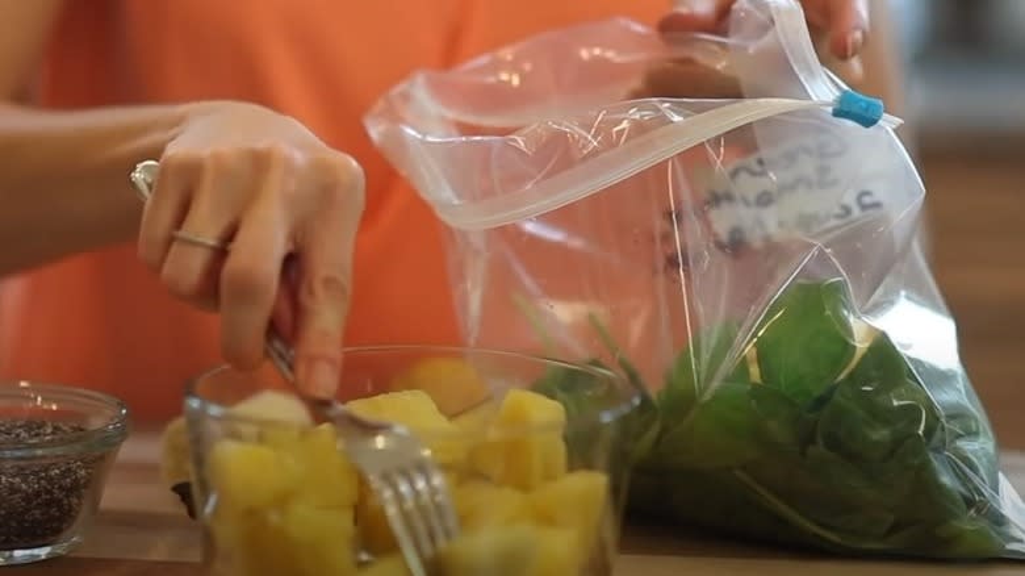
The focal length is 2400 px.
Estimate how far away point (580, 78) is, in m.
1.335
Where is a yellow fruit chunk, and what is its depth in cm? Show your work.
Location: (415, 421)
Edge pixels: (352, 400), (465, 449)
Span in the image = sqrt((465 - 352)^2 + (449 - 400)^2) = 123 px
Actual span: about 4.8 cm
Distance = focal length * actual span / span in the image = 2400 * 4.8 / 123 = 93.7 cm
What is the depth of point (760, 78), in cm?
120.0
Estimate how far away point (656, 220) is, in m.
1.150
